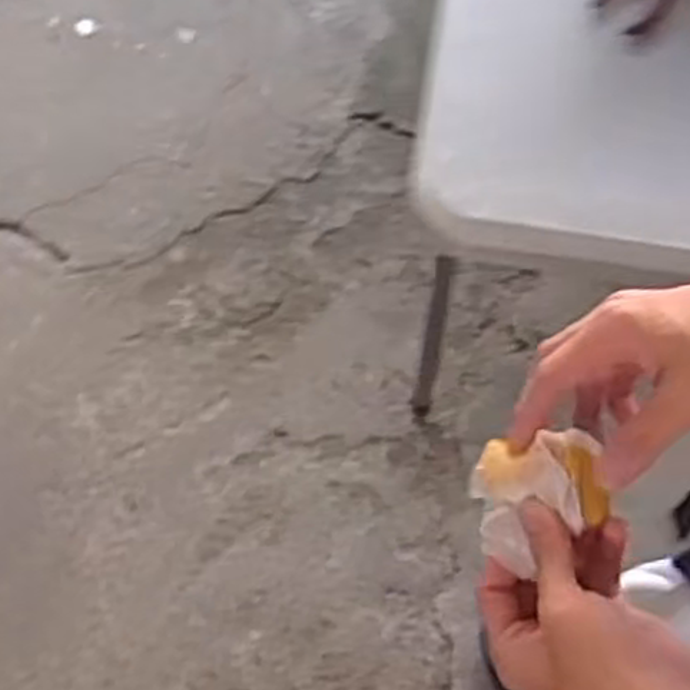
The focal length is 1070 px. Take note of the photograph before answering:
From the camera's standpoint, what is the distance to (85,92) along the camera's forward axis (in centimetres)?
166.3

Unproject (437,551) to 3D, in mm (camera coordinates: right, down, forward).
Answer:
(122, 267, 1415)

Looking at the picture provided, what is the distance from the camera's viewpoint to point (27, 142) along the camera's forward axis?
64.40 inches

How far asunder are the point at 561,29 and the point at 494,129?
0.347 ft

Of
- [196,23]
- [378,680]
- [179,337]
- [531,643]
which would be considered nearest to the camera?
[531,643]

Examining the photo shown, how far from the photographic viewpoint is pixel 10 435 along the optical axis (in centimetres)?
149.8

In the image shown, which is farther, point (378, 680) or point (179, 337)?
point (179, 337)

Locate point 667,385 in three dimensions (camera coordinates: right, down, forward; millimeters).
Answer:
(146, 18, 478)

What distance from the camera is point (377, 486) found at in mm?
1446

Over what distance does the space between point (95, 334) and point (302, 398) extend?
312 mm

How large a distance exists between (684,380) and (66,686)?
1.110m

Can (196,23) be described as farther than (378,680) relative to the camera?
Yes

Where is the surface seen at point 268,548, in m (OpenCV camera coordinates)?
(-0.097, 0.262, 1.428)

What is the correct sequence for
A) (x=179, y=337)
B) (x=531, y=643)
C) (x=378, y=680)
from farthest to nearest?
(x=179, y=337), (x=378, y=680), (x=531, y=643)

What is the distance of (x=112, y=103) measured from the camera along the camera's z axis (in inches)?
65.01

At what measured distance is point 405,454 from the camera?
1457 mm

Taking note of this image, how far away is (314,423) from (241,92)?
1.722 feet

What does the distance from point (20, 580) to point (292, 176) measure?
66.7cm

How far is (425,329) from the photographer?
1518mm

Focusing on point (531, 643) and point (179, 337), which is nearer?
point (531, 643)

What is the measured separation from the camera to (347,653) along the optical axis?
1386 millimetres

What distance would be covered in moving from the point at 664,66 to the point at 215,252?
0.903 metres

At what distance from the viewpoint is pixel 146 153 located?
162.1 cm
